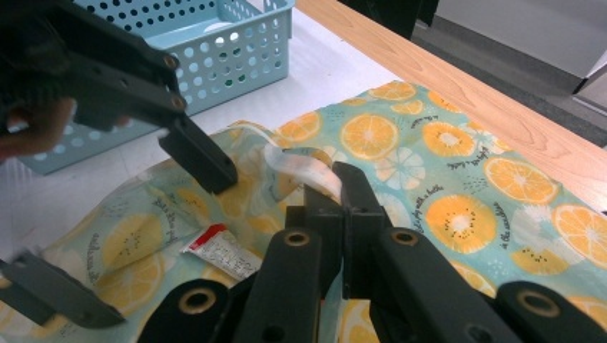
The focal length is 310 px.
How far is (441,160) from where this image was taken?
25.9 cm

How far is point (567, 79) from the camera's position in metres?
1.282

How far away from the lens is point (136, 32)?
416 millimetres

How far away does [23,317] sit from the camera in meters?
0.204

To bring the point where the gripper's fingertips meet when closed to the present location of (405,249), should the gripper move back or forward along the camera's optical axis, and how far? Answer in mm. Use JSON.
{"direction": "back", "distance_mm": 44}

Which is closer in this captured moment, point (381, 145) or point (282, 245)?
point (282, 245)

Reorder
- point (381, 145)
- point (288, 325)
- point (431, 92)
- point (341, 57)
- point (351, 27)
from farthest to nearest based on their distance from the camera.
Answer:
point (351, 27) > point (341, 57) > point (431, 92) > point (381, 145) > point (288, 325)

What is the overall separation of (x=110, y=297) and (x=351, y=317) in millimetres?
160

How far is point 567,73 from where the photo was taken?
1.280 metres

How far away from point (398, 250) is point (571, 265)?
20.6 cm

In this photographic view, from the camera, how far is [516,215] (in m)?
0.223

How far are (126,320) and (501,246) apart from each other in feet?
0.846

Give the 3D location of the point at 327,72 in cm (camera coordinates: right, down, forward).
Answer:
(2.9, -11.8, 37.1)

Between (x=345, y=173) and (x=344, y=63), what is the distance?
0.299 m

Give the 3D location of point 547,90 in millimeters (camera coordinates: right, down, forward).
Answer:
(1041, -342, 1312)

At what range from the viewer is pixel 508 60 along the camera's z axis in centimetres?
142.8

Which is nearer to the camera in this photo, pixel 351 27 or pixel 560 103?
pixel 351 27

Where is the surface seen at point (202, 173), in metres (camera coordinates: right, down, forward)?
(-0.052, 0.001, 0.160)

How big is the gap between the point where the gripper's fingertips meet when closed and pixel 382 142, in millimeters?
182

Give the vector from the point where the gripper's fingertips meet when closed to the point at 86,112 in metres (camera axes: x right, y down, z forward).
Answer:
(-0.104, -0.033, 0.024)

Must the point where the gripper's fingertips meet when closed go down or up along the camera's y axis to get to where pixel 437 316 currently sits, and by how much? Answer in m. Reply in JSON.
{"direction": "down", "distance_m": 0.017}

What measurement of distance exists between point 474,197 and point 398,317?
0.203 meters

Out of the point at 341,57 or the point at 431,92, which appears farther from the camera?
the point at 341,57

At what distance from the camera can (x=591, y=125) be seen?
1.183 meters

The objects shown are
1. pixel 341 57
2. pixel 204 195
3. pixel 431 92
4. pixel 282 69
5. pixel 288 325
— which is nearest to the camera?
pixel 288 325

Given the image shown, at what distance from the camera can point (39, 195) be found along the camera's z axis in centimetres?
26.8

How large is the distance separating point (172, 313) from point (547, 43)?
1708mm
